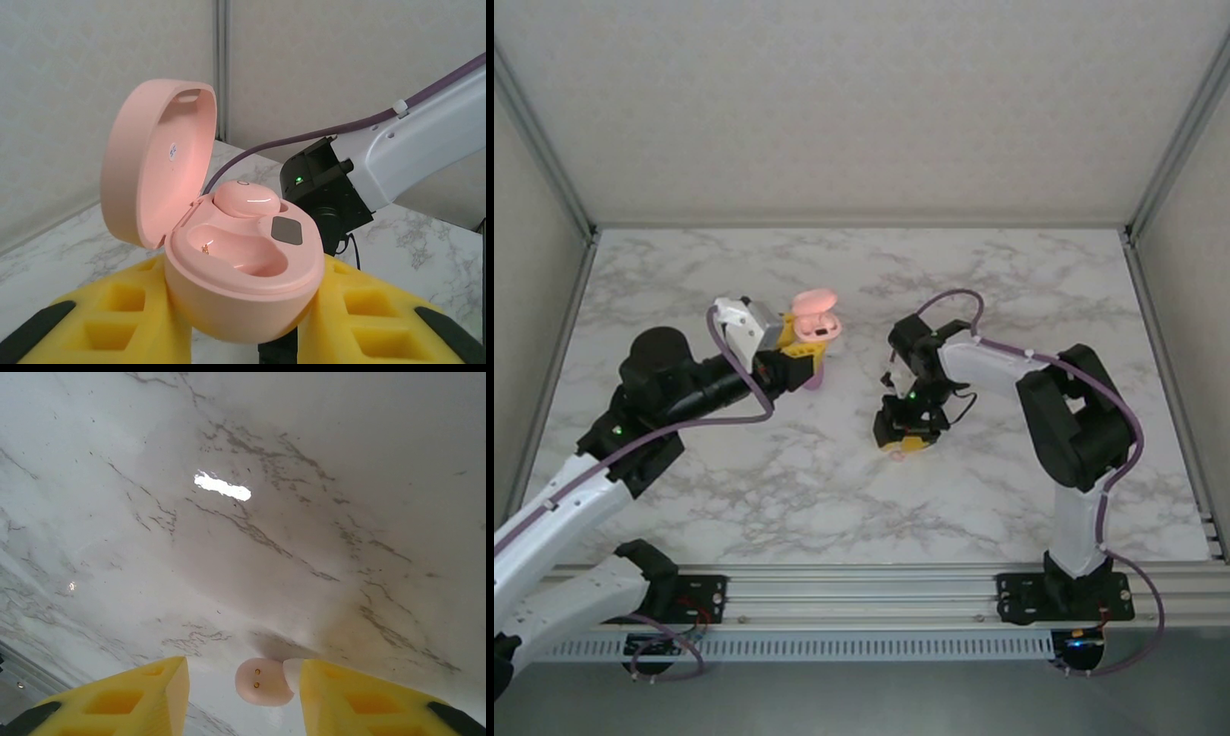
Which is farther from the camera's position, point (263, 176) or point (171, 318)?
point (263, 176)

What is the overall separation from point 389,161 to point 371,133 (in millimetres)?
27

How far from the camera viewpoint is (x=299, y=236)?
8.0cm

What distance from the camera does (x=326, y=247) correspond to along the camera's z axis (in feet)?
0.815

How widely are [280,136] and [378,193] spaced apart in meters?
0.648

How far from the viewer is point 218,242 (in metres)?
0.080

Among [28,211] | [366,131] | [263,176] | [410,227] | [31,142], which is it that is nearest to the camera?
[366,131]

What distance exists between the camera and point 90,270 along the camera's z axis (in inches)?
19.38

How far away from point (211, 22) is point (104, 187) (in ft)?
2.713

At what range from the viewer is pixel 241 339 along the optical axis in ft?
0.216

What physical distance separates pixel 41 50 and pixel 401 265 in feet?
2.347

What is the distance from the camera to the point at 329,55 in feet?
2.249

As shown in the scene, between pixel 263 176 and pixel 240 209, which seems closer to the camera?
pixel 240 209

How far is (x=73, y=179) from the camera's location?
0.609 m

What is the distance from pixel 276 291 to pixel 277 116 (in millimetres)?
813

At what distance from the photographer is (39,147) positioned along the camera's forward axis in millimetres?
530

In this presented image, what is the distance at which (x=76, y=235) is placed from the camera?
22.05 inches

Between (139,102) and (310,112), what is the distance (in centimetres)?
75.8

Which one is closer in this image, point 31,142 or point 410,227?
point 31,142

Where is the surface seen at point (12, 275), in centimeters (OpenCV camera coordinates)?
(-37.5, 15.4, 48.0)

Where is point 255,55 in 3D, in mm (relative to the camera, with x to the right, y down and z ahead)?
(38, -339, 797)

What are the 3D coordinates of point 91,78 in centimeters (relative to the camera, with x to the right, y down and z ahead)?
(-28.7, -19.7, 56.2)

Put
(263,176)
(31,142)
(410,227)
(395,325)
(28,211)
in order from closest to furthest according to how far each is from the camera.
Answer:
(395,325)
(31,142)
(28,211)
(410,227)
(263,176)
